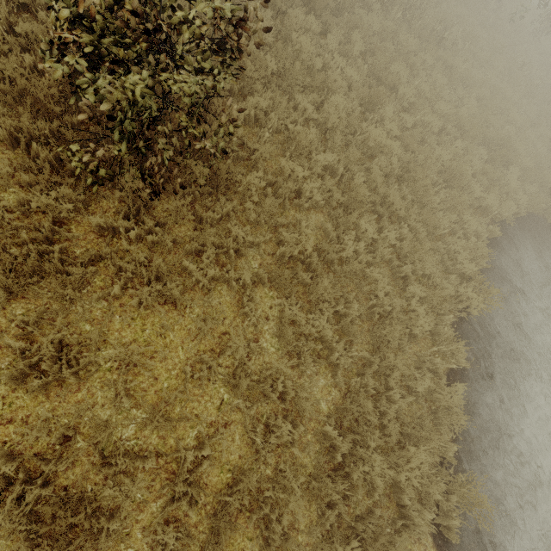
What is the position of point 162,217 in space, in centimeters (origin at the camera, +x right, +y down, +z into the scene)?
(-180, -93, 439)

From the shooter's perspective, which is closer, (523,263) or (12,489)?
(12,489)

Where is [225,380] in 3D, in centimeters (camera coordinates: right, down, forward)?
(-67, 139, 366)

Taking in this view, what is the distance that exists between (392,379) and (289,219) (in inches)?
130

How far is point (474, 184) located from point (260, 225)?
22.9ft

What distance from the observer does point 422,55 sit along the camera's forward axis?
31.7ft

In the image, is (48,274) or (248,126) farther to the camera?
(248,126)

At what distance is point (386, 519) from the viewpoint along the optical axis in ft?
13.5

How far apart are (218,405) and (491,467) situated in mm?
5557

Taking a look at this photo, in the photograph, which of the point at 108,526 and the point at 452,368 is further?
the point at 452,368

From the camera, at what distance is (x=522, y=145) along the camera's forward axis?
1007 centimetres

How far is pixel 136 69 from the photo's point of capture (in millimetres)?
3020

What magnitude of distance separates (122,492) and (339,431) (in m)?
2.87

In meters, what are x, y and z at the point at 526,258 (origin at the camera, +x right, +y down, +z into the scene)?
(7.96, -0.53, 8.74)

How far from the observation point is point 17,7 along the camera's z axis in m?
4.60

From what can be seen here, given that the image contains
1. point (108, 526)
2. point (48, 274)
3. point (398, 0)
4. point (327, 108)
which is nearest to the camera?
point (108, 526)

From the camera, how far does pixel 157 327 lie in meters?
3.81

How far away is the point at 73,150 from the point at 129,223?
1.23 metres

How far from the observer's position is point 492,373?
6.30 m

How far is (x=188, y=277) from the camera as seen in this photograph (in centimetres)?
422

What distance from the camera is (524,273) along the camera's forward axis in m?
8.40

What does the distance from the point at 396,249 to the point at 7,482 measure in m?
6.81

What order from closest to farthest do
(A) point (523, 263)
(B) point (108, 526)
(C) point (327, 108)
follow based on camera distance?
(B) point (108, 526), (C) point (327, 108), (A) point (523, 263)
